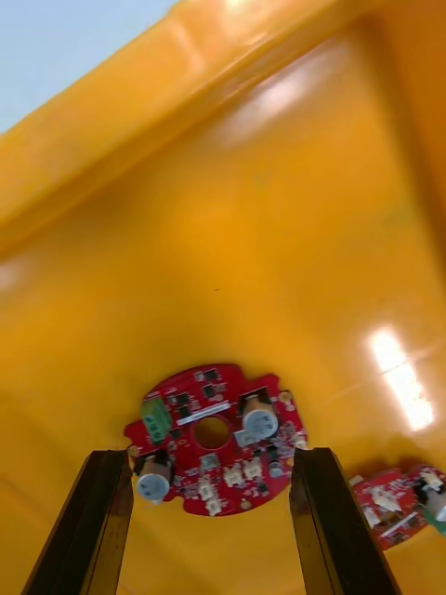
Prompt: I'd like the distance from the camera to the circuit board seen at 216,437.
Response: 19.5 cm or so.

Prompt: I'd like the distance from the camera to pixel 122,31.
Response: 12.9 cm or so.

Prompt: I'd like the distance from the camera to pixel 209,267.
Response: 16.4 cm or so.

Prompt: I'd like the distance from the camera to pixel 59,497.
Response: 21.1 cm or so.

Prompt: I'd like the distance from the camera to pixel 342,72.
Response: 13.9 cm or so.

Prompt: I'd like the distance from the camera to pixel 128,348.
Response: 17.7 cm or so.

